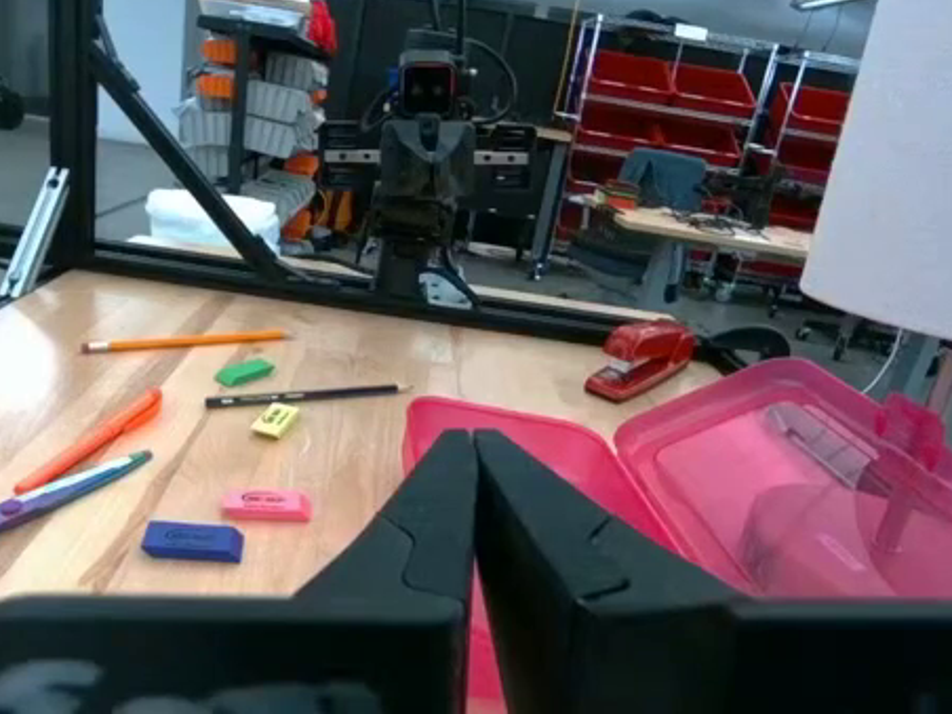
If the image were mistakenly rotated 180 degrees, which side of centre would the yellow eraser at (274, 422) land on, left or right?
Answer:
right
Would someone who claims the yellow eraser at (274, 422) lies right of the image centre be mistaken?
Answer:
yes
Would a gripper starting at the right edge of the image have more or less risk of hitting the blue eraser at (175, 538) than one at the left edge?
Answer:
less
